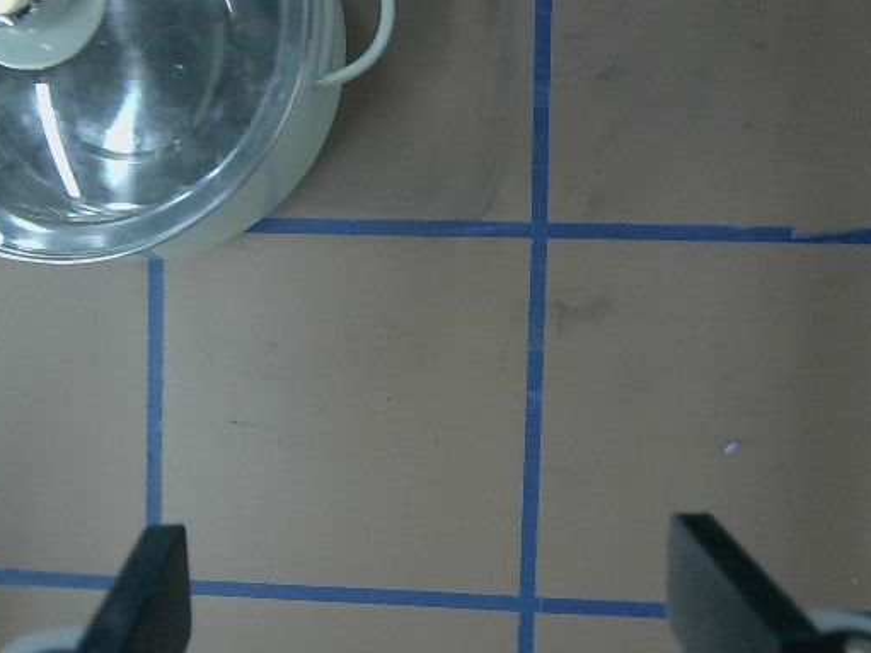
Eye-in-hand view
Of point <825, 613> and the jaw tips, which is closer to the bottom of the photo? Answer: Point <825, 613>.
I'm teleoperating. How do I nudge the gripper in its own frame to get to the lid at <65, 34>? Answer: 13.9 centimeters left, then 13.1 centimeters up, then 18.8 centimeters forward.
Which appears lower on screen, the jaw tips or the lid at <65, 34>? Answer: The jaw tips.
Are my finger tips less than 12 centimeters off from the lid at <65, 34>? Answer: No.
